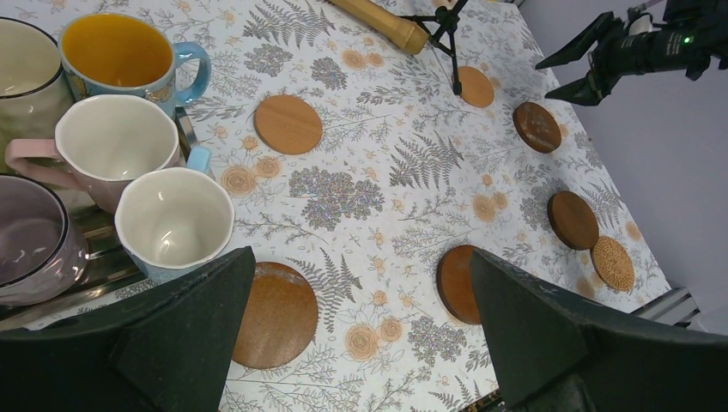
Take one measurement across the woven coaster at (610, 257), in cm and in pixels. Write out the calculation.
Real span ~ 10.0 cm
Opposite edges: (599, 237), (626, 290)
Span in pixels = sqrt((626 - 599)**2 + (290 - 237)**2) = 59 px
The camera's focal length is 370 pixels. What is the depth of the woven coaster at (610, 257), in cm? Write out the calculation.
Depth = focal length * real span / span in pixels = 370 * 10.0 / 59 = 62.7 cm
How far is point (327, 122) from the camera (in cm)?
52.2
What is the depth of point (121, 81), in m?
0.373
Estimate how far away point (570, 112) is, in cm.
78.8
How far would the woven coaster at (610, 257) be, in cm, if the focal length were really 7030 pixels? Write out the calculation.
Depth = focal length * real span / span in pixels = 7030 * 10.0 / 59 = 1191.5 cm
